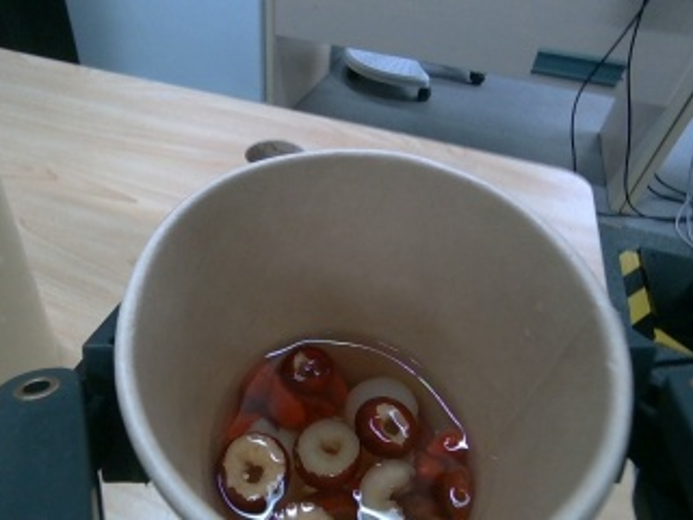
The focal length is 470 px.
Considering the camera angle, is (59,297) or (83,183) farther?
(83,183)

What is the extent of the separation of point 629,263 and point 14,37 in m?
1.864

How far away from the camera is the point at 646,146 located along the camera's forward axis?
1.353 m

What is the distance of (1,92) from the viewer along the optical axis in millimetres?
429

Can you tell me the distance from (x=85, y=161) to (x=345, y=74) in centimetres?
190.3

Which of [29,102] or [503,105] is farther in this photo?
[503,105]

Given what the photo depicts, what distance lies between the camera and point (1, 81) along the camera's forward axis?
0.447 m

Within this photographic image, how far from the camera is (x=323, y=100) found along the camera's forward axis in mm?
1882

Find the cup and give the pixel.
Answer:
(451, 282)

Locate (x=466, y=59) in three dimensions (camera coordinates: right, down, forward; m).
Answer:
(0.334, -0.563, 1.353)

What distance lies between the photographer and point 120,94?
44.6 cm

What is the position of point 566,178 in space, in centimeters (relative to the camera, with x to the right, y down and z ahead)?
(18.1, -6.7, 40.6)

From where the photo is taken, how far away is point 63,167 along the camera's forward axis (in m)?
0.344

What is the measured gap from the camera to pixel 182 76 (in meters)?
1.645

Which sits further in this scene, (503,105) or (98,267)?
(503,105)

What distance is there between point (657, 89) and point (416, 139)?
3.752ft

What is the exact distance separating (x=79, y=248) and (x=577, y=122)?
6.711 feet

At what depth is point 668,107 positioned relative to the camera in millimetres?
1274
